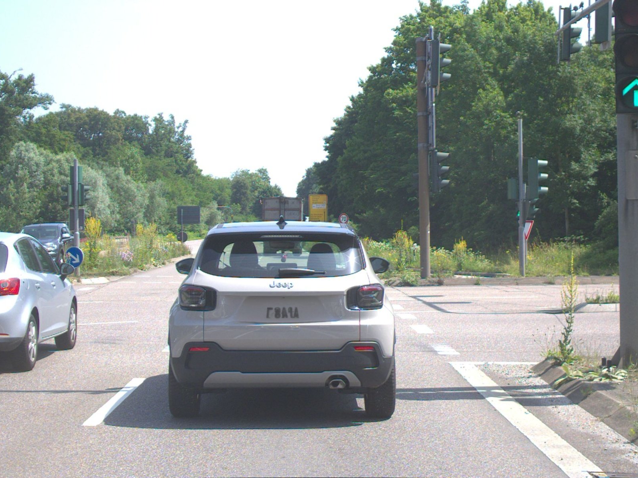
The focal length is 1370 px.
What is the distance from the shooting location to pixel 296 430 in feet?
33.7

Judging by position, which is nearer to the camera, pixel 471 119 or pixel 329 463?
pixel 329 463

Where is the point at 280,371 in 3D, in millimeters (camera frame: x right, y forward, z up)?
(-279, 9808, -941)

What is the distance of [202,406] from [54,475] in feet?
7.02

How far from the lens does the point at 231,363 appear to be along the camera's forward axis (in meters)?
9.83

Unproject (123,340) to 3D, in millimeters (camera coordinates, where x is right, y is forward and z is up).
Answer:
(-2553, 17776, -1317)

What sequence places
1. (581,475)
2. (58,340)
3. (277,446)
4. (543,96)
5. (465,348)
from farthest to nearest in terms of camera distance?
(543,96) → (465,348) → (58,340) → (277,446) → (581,475)

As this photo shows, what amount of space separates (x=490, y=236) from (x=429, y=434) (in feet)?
176

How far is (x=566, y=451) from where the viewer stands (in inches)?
367

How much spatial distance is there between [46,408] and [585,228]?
5183cm

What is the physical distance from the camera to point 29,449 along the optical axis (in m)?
9.16

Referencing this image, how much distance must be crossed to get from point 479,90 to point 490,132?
4.06 meters

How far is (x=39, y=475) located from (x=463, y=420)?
3.79 meters

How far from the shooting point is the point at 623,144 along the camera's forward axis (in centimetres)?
6298

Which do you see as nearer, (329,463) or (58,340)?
(329,463)

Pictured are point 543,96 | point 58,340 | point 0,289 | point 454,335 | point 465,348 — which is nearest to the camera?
point 0,289

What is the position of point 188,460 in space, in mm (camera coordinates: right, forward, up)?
(-851, 8894, -1435)

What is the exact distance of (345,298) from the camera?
388 inches

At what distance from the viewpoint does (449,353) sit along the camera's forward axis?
52.9 feet

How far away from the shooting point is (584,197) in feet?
200

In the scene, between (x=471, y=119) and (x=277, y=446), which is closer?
(x=277, y=446)

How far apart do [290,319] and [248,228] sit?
0.99m

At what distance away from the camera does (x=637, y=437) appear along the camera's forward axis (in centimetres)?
968
